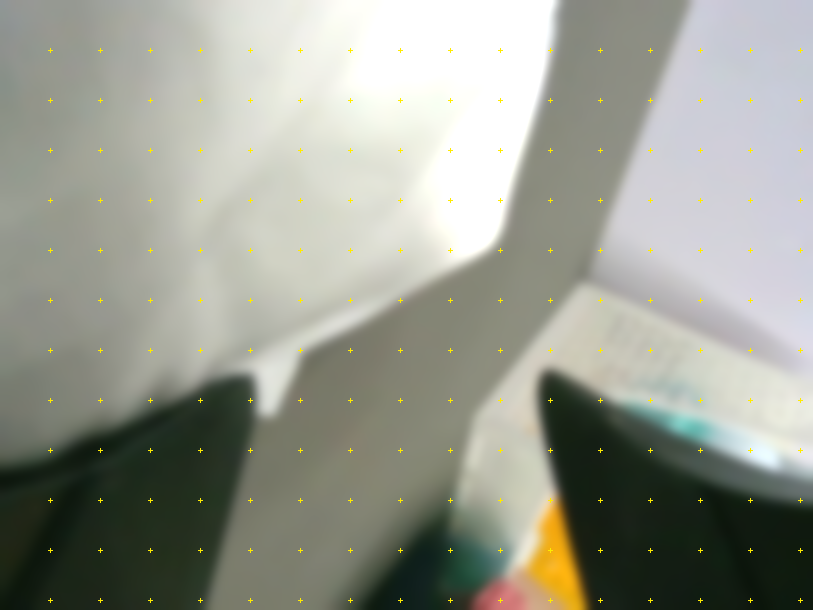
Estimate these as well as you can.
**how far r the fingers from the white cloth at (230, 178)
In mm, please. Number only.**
72

